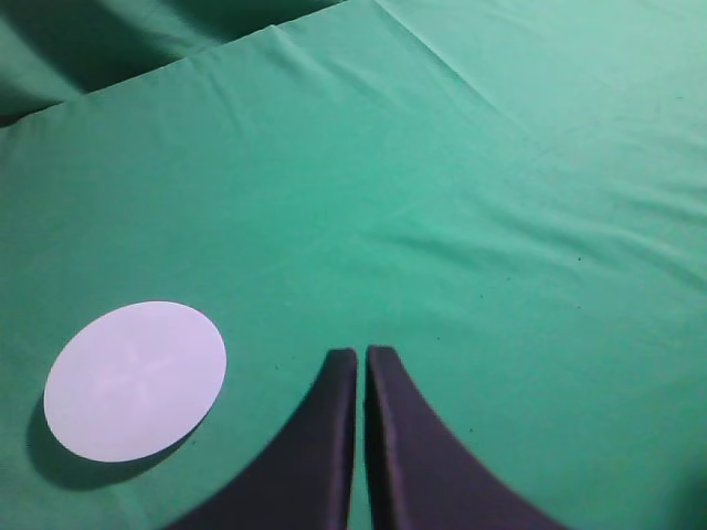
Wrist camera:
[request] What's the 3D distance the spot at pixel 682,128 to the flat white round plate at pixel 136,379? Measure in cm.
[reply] 47.2 cm
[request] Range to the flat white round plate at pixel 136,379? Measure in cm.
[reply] 37.2 cm
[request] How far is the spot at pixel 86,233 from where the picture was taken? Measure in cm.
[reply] 48.2 cm
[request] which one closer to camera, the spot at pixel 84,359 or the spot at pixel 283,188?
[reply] the spot at pixel 84,359
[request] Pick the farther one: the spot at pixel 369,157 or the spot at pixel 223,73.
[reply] the spot at pixel 223,73
